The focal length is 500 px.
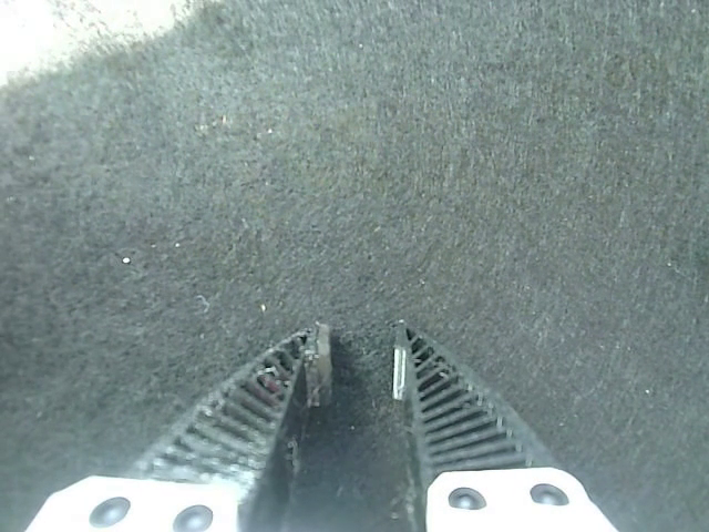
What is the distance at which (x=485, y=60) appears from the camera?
5.48 inches

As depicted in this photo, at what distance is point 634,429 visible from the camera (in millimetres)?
144

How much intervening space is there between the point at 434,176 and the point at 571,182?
41 millimetres

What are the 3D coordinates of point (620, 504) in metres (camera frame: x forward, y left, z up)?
(0.145, -0.078, -0.070)

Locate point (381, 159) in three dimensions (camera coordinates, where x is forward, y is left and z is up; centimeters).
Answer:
(13.2, -0.8, 2.6)

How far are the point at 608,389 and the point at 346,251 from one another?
0.085 meters

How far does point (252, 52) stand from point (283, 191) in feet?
0.119

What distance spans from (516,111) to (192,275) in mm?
99

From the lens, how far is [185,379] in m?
0.134

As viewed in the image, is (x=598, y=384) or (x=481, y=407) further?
(x=598, y=384)

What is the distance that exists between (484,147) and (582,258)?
1.65 inches

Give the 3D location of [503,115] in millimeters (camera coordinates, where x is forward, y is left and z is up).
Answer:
(140, -43, 40)

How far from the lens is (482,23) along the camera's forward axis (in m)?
0.138

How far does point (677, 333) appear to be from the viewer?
14.3 cm

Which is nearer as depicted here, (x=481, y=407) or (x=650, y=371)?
(x=481, y=407)

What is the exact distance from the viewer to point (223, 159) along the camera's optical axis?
130mm

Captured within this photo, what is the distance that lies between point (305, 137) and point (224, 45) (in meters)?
0.031

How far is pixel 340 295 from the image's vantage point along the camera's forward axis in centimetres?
13.3

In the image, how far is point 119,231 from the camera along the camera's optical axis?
13.0 cm

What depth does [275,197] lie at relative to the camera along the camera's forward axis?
13.2 cm
